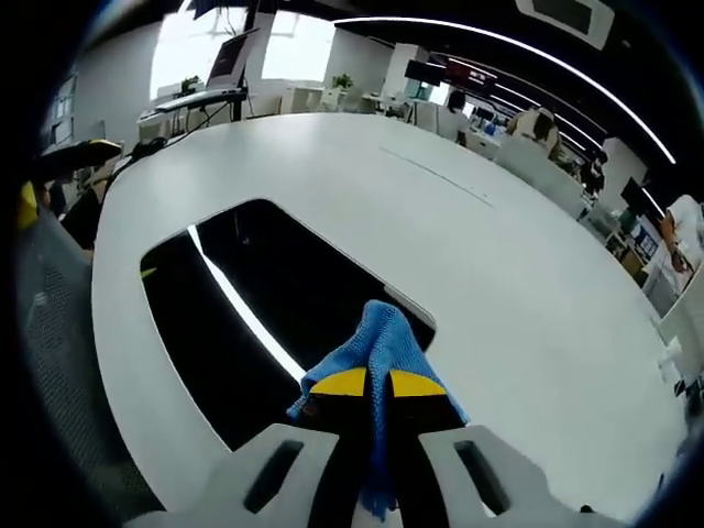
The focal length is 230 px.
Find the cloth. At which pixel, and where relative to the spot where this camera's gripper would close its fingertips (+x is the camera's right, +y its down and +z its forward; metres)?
[374,352], offset (-0.006, -0.011, -0.013)

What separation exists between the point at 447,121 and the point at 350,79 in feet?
9.637

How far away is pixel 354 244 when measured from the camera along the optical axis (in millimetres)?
216

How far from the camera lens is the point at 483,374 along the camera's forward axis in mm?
142

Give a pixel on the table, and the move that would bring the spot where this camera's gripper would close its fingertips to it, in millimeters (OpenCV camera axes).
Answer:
(528, 275), offset (207, -44, 124)

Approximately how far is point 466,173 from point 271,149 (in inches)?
18.72

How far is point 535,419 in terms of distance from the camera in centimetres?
11.4

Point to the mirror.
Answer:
(264, 308)

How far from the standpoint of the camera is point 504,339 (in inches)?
6.64

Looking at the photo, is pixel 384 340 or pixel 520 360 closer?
pixel 384 340

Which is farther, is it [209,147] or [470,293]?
[209,147]

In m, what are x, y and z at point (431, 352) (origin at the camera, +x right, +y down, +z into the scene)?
(0.047, 0.060, 0.149)

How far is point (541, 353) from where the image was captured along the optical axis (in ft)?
0.534

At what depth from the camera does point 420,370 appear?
0.113 metres

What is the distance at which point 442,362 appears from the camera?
0.476 ft

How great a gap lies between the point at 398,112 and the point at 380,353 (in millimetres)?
4592

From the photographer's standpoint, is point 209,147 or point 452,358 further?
point 209,147

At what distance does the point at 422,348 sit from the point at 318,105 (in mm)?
4670

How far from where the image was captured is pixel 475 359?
0.151 meters

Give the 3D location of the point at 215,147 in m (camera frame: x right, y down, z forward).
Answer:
(-0.310, -0.247, 0.360)
